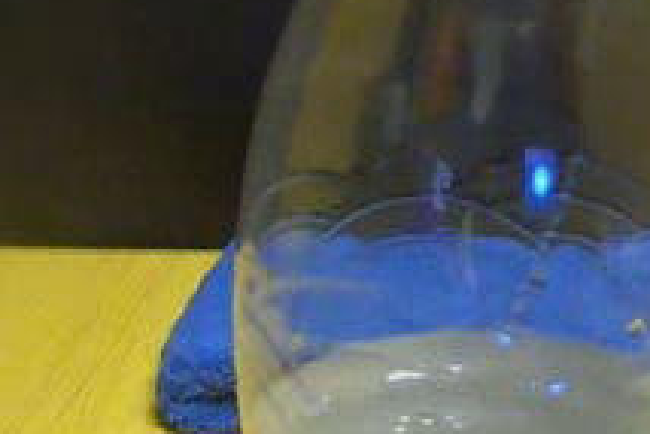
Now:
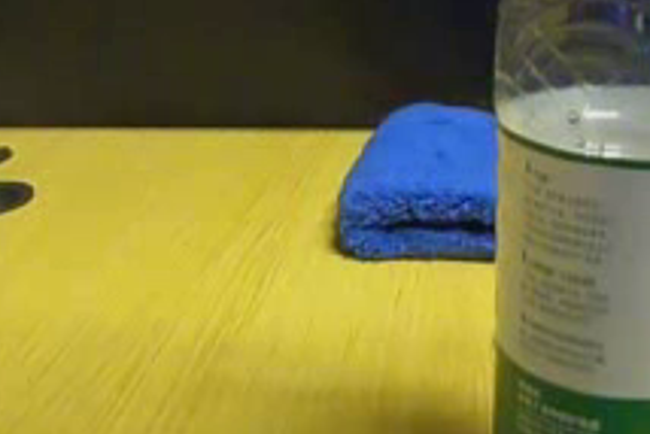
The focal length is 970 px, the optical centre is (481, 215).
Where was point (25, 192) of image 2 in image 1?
out of view
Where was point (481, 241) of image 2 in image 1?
hidden
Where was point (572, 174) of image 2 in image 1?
out of view
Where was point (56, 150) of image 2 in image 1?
out of view
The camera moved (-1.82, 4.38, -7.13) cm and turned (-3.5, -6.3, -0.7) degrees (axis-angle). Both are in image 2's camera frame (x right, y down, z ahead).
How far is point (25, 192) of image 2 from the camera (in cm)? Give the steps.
Match in image 1: out of view, so can't triangulate
Depth by eye ≈ 47.6 cm
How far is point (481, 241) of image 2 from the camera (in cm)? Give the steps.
Match in image 1: hidden, so can't triangulate
Depth by eye ≈ 41.4 cm
